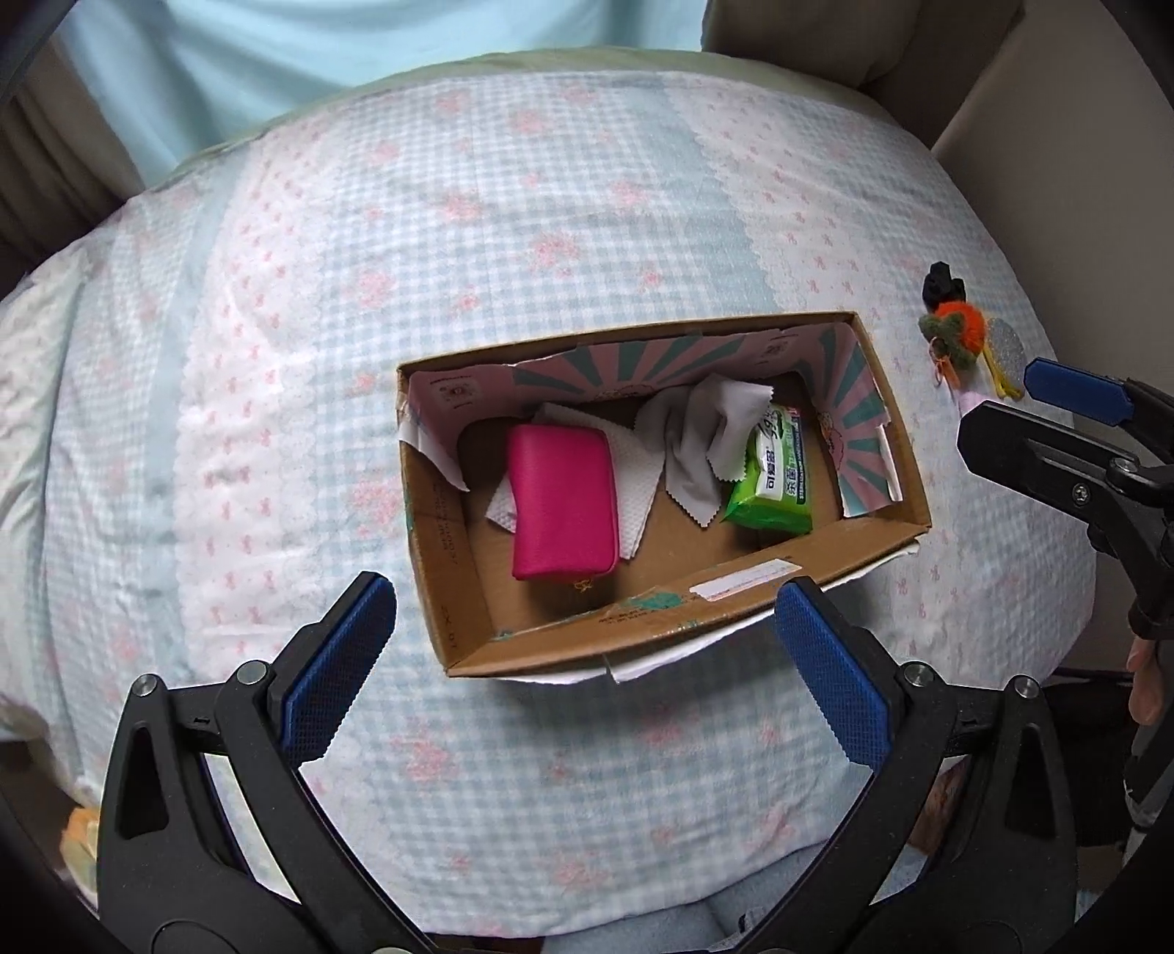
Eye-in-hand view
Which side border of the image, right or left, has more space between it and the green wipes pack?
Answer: left
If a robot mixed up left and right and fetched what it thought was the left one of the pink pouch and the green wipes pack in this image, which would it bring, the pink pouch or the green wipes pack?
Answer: the green wipes pack
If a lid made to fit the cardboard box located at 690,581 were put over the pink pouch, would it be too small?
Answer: no
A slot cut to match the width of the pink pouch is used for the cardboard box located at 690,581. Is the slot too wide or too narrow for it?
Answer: too narrow
